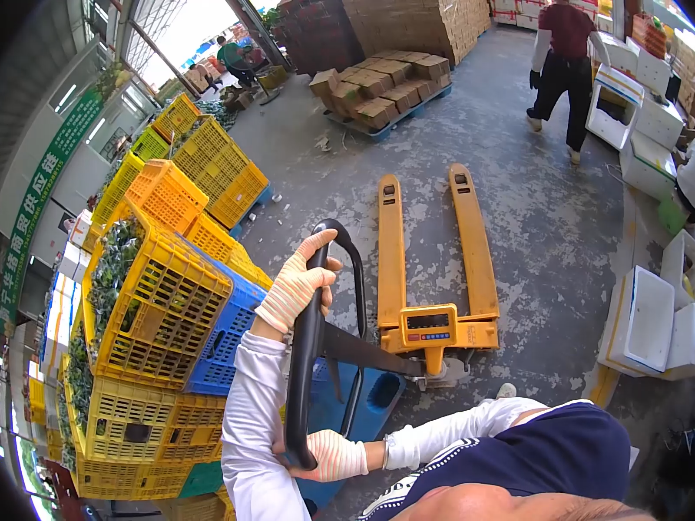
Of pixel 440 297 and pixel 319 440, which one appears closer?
pixel 319 440

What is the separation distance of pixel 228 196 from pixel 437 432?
2.33 m

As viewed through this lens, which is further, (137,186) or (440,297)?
(440,297)

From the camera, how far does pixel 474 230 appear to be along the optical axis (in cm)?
148.3

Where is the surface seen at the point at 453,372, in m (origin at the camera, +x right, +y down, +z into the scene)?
(0.474, 0.510, 1.064)

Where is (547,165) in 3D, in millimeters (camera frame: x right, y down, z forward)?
(1536, -754, 1540)

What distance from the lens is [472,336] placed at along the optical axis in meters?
1.10

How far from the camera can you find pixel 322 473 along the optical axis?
285 mm

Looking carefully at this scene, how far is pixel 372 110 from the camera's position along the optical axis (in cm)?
213.6

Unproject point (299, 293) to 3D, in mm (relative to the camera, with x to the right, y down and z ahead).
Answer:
(-60, 41, 330)

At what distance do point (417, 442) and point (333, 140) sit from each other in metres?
2.71

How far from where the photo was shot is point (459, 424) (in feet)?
1.09

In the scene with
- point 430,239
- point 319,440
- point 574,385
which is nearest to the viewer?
point 319,440

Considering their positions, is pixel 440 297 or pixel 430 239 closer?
pixel 440 297

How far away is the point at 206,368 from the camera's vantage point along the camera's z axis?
68.9 centimetres

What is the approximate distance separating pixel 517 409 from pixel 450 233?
1470 mm

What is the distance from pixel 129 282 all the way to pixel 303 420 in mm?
476

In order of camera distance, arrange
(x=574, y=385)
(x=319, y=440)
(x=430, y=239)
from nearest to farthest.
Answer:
(x=319, y=440) < (x=574, y=385) < (x=430, y=239)

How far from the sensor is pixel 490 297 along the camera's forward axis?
50.69 inches

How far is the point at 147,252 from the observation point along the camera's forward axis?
18.15 inches

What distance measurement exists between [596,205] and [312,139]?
2.80 m

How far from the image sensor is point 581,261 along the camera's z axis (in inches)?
46.80

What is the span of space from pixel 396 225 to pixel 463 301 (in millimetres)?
636
